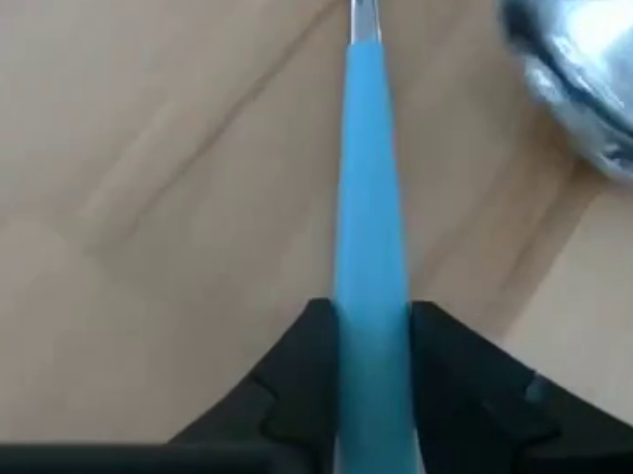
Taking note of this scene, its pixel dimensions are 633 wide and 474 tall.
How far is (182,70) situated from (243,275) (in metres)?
0.05

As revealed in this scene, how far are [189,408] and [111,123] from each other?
61mm

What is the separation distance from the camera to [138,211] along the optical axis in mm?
117

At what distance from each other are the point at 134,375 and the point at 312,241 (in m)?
0.04

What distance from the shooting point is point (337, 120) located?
124mm

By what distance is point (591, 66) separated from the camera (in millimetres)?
109

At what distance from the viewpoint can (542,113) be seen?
0.13 metres

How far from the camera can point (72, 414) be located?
107 millimetres

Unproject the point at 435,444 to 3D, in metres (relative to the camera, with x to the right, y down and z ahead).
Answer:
(0.017, 0.030, 0.085)

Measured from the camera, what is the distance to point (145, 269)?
0.376 ft

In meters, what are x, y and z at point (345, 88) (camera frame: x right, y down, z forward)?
(0.006, -0.032, 0.124)

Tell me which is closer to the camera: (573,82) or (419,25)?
(573,82)

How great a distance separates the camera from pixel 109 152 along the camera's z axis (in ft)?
0.39

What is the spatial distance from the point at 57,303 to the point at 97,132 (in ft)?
0.12

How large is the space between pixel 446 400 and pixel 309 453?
2.9 centimetres

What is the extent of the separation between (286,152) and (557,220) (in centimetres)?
5.9

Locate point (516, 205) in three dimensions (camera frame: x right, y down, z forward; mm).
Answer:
(42, -7, 122)

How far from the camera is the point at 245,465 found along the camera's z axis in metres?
0.04

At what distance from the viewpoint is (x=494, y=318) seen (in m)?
0.12
